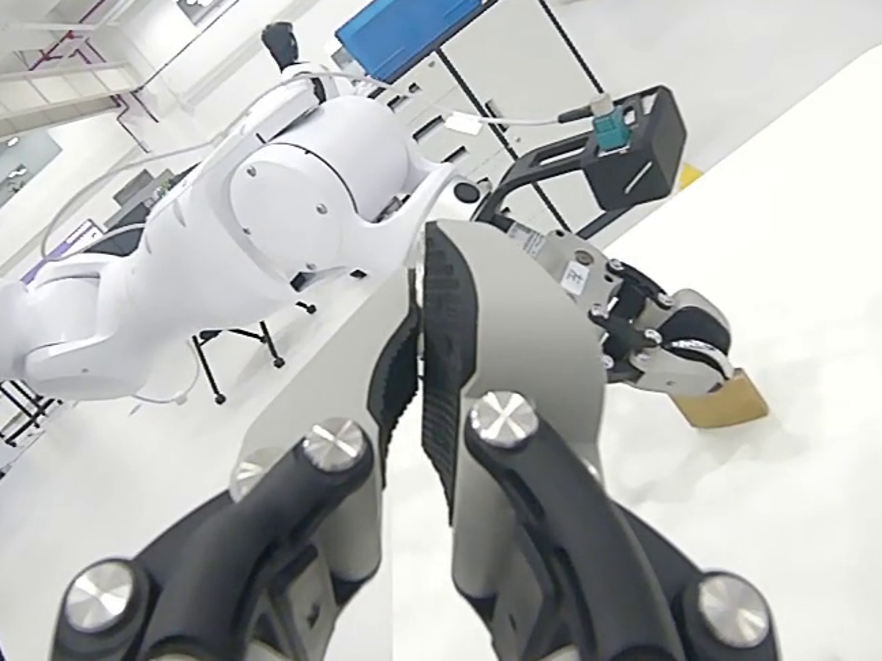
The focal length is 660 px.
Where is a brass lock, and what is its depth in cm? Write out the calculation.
Pixel: (721, 400)
Edge pixels: (688, 423), (756, 389)
Size in the image = sqrt((756 - 688)**2 + (423 - 389)**2) = 76 px
Physical size ~ 4.2 cm
Depth = focal length * physical size / size in the image = 660 * 4.2 / 76 = 36.5 cm
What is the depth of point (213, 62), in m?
5.101
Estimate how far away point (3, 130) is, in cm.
514.5
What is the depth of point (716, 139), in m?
2.154
